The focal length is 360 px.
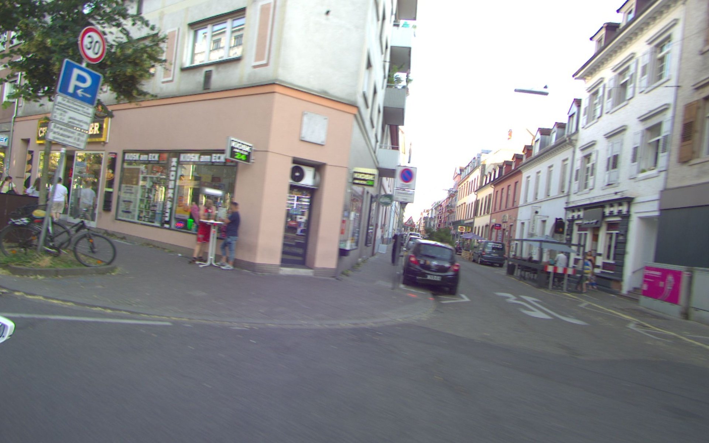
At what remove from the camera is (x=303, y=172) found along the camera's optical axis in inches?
388

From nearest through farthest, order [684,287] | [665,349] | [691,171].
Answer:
1. [665,349]
2. [684,287]
3. [691,171]

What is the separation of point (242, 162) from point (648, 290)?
1469cm

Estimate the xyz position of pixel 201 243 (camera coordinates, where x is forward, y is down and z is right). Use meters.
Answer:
(9.26, 0.28, -3.93)

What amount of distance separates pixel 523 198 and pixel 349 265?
25089mm

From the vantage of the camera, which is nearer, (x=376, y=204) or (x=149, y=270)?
(x=149, y=270)

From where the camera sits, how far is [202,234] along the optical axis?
9.29 meters

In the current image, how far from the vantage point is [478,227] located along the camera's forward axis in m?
50.6

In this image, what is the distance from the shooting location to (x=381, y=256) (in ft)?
72.3

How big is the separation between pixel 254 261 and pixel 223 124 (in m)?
3.71

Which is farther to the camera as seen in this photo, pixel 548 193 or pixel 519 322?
pixel 548 193

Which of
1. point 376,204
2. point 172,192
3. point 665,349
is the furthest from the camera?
point 376,204

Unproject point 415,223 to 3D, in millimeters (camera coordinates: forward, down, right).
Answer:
(24877, -514, 4069)

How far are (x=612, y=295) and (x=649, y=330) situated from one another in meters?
7.91

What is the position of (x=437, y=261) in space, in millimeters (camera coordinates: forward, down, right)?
(10777, 847, 2394)

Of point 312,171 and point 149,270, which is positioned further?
point 312,171

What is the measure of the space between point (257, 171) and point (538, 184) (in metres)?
26.4

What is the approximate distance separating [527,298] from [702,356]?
514 cm

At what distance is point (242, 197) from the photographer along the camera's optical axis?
30.6 ft

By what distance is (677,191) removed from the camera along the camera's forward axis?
519 inches

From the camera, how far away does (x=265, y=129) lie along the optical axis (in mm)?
9057

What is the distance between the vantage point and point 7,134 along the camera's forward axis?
1820cm

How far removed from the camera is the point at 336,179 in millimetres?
9709
